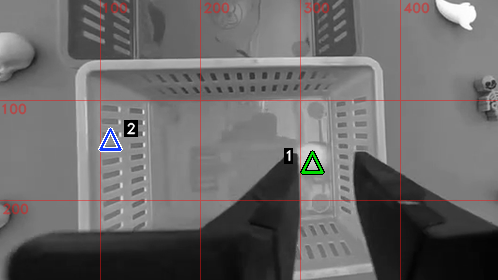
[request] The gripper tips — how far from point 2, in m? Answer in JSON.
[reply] {"result_m": 0.118}
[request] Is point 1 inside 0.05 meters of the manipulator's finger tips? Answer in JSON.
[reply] {"result": false}
